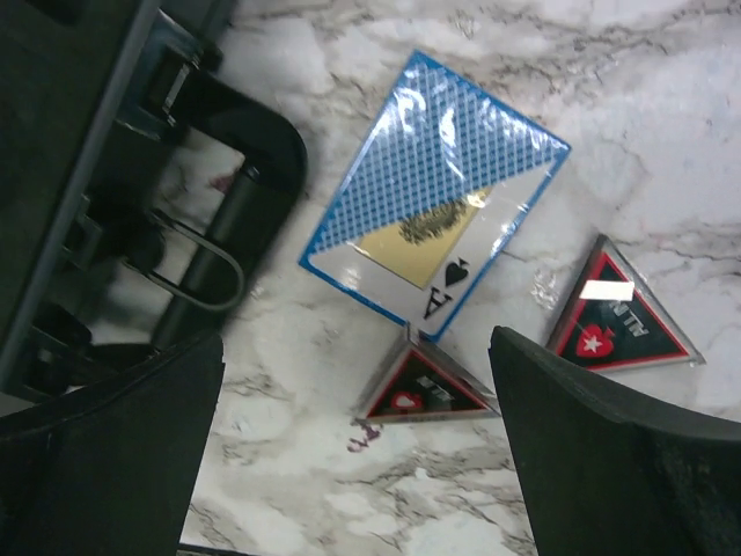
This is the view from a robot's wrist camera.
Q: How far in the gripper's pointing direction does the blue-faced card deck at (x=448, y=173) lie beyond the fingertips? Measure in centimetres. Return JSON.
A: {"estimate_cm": 5.3}
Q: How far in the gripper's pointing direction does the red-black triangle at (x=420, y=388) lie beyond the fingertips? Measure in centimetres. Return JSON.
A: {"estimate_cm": 0.8}
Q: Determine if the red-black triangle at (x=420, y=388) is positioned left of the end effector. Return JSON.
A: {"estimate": false}
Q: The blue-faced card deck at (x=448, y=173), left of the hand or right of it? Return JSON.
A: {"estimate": "right"}
